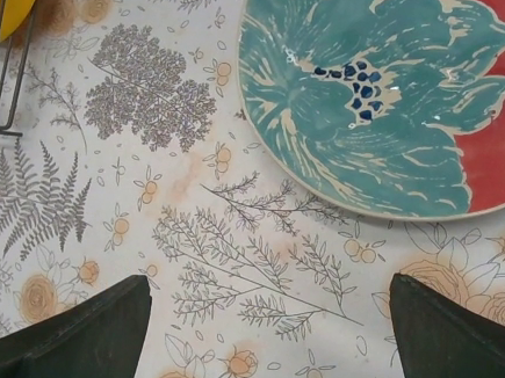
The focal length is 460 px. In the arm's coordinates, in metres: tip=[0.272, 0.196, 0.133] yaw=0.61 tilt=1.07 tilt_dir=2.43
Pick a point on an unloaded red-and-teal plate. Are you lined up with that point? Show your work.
Unloaded red-and-teal plate: pixel (446, 72)
Going straight down, the gripper lands at: (356, 289)
Error right in the image ≈ 0.054 m
Error up in the image ≈ 0.112 m
Image right, in the arm's axes = (cos(yaw), sin(yaw)) = (cos(0.61), sin(0.61)) = (0.820, 0.573)
Image up, in the arm's axes = (-sin(yaw), cos(yaw)) = (-0.573, 0.820)
Move = error right × image right + error up × image up = 0.054 × (0.820, 0.573) + 0.112 × (-0.573, 0.820) = (-0.020, 0.123) m
Goal = tip + move = (0.272, 0.196) + (-0.020, 0.123) = (0.252, 0.319) m
Distance to move = √((-0.020)² + 0.123²) = 0.125 m
Lined up (within 0.02 m)? 0.125 ≥ 0.02, so no
